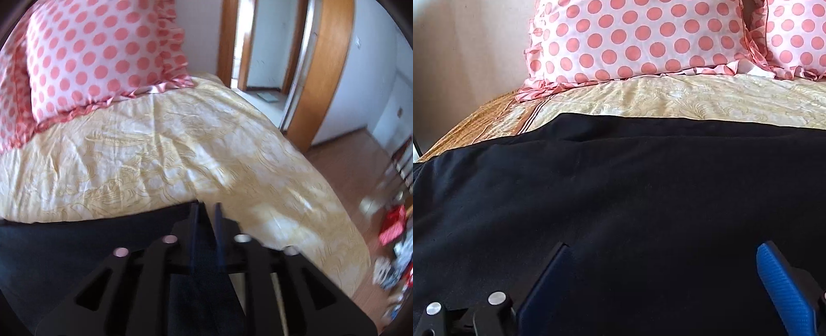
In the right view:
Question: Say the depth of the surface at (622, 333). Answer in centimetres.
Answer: 9.7 centimetres

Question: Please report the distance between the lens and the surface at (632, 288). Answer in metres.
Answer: 0.115 metres

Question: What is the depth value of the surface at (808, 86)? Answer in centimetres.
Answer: 32.5 centimetres

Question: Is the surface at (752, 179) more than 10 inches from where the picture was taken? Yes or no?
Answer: no

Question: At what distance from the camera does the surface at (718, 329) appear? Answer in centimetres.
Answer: 8.9 centimetres

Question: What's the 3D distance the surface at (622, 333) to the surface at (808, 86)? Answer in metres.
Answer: 0.445 metres

